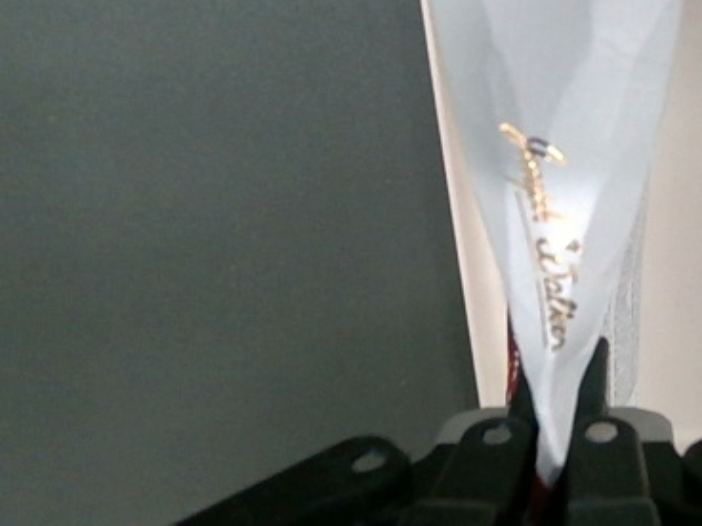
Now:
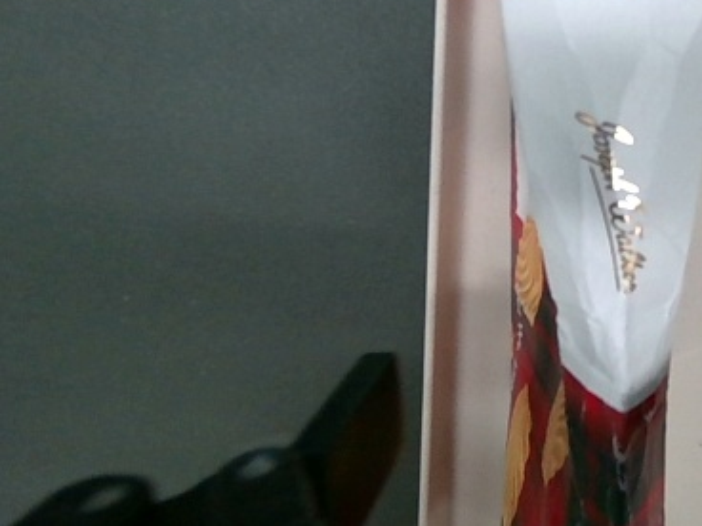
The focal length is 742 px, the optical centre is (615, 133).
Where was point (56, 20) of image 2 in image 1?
[146, 70]
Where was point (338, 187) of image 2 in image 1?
[373, 158]
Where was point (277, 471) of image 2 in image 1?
on the gripper
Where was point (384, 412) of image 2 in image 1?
on the gripper
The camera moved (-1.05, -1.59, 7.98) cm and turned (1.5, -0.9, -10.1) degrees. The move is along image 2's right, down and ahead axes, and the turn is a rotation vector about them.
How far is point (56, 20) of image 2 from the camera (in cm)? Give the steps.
In image 1: (146, 70)
Lens distortion: small
Without the rotation = (146, 70) rotated by (-1.5, 0.9, 10.1) degrees = (180, 11)
Shift in x = 180 − 56 = 124 px
Pixels from centre = 180 − 615 = -435 px
Depth = (focal length × move right − pixels from centre × move ahead) / shift = (742 × (-1.05) − (-435) × 7.98) / 124 = (-779.1 − (-3471.3)) / 124 = 2692.2 / 124 = 21.7 cm
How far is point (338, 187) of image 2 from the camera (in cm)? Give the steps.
In image 1: (373, 158)
Lens distortion: small
Without the rotation = (373, 158) rotated by (-1.5, 0.9, 10.1) degrees = (383, 136)
Shift in y = 136 − 187 = -51 px
Pixels from centre = 136 − 133 = 3 px
Depth = (focal length × move down − pixels from centre × move ahead) / shift = (742 × (-1.59) − 3 × 7.98) / (-51) = (-1179.78 − 23.94) / (-51) = -1203.72 / (-51) = 23.6 cm
